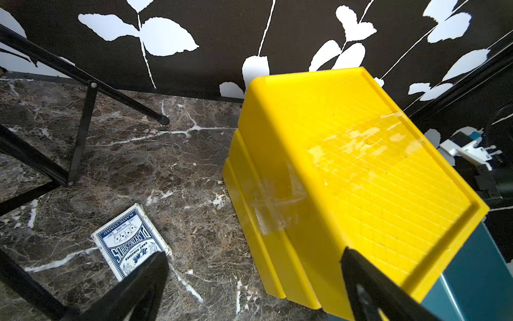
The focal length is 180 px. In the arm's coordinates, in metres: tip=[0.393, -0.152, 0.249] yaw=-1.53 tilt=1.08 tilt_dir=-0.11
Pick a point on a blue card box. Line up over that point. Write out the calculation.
Blue card box: pixel (130, 241)
Spot straight below the gripper: (212, 274)
Error right in the image ≈ -0.123 m
Error up in the image ≈ 0.036 m
Image right, in the arm's axes = (cos(yaw), sin(yaw)) = (cos(-1.53), sin(-1.53)) = (0.041, -0.999)
Image up, in the arm's axes = (-sin(yaw), cos(yaw)) = (0.999, 0.041)
Move = error right · image right + error up · image up = -0.123 · (0.041, -0.999) + 0.036 · (0.999, 0.041) = (0.031, 0.124) m
Target = tip + move = (0.393, -0.152) + (0.031, 0.124) = (0.424, -0.028) m
Length of the move = √(0.031² + 0.124²) = 0.128 m
Lined up before the move (within 0.02 m)? 0.128 ≥ 0.02, so no
